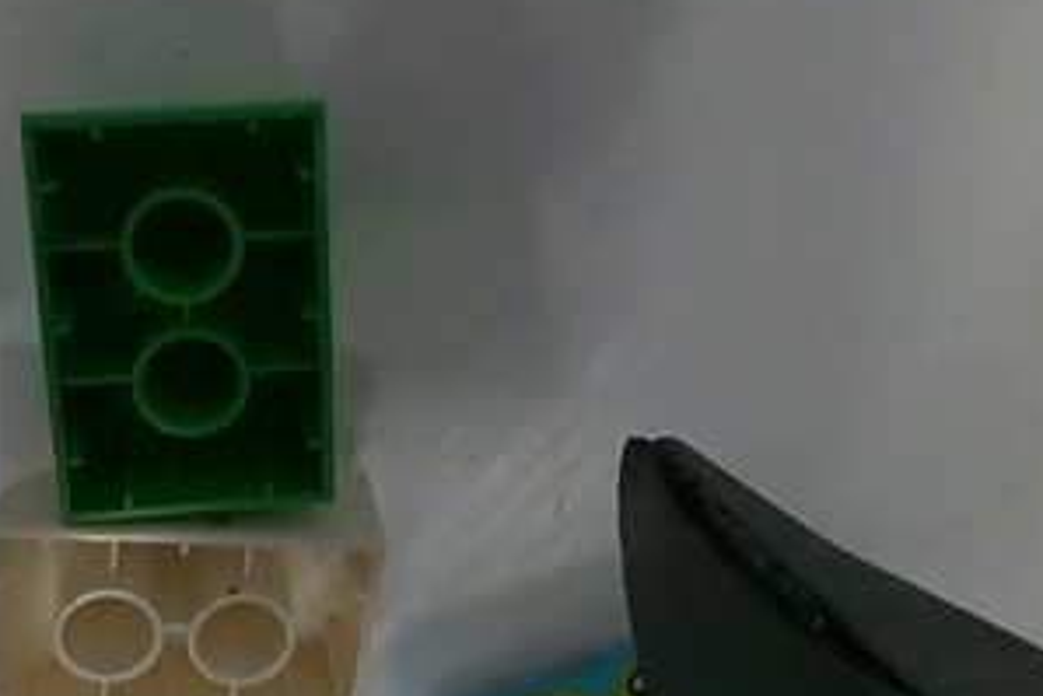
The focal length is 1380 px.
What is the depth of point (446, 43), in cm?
16.6
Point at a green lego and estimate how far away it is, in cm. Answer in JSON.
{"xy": [173, 218], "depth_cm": 15.0}
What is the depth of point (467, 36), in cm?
16.6
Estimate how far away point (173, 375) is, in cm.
15.8
